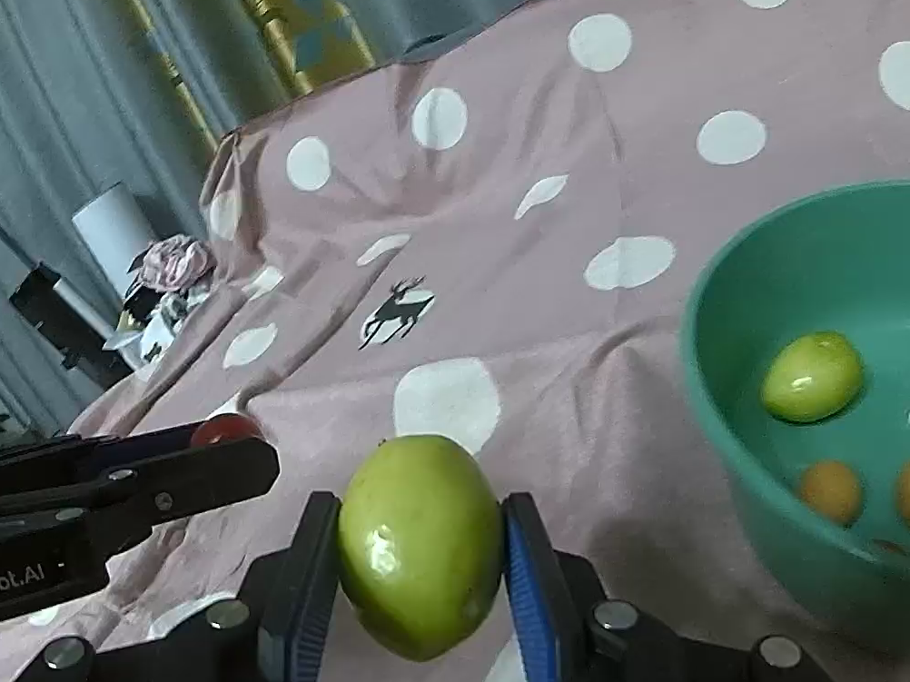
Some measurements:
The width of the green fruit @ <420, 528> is 3.2cm.
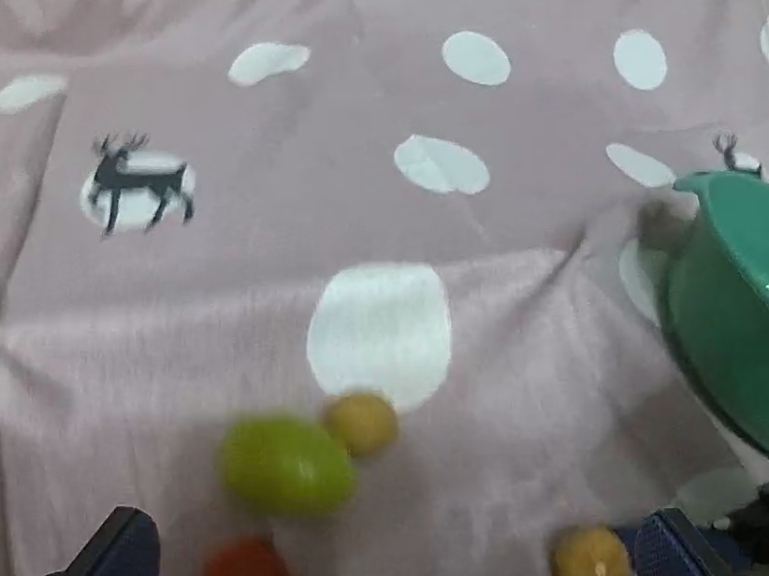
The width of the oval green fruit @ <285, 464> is 4.4cm.
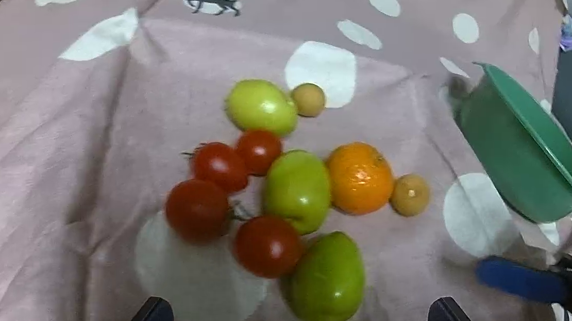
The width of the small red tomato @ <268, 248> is 2.9cm.
